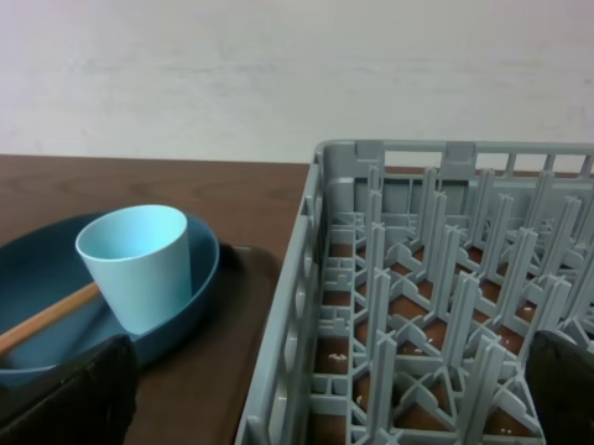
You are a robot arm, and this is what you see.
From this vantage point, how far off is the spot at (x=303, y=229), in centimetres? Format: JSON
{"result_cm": 21.9}

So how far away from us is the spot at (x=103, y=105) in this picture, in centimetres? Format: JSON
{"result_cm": 62.9}

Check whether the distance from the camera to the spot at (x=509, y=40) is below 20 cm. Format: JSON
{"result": false}

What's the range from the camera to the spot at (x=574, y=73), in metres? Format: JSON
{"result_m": 0.496}

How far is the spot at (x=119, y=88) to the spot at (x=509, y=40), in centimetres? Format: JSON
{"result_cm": 54.7}

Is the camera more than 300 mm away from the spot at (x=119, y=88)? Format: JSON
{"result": true}

